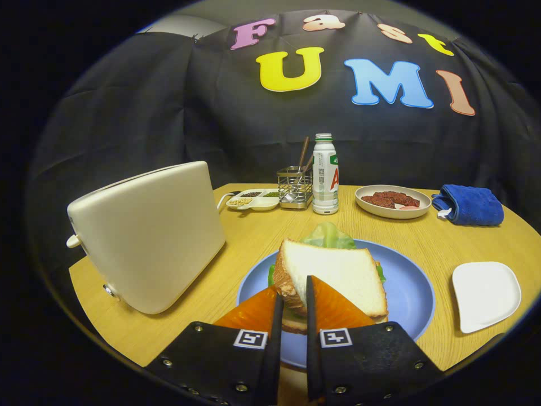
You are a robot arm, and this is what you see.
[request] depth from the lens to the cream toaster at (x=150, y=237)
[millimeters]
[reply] 165 mm
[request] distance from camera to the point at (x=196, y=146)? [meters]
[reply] 0.941 m
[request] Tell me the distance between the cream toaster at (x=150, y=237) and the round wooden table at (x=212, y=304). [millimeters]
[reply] 121 mm
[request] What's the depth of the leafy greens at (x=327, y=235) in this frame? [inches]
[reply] 10.2 in
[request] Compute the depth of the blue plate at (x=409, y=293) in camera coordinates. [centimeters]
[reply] 14.1 cm
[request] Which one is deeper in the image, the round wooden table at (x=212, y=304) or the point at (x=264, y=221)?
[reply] The point at (x=264, y=221)
